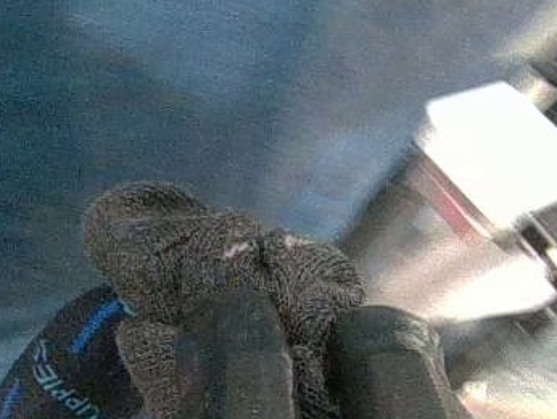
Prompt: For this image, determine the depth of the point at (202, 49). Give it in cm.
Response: The camera is 24.9 cm from the point at (202, 49).

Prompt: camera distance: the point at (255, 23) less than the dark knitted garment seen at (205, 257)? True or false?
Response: false

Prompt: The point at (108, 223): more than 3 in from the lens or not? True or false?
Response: true

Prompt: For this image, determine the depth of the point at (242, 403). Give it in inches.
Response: 2.4 in.

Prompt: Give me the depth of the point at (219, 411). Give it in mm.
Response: I'd estimate 61 mm.

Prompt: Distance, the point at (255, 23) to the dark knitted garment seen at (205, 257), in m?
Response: Close to 0.167 m.

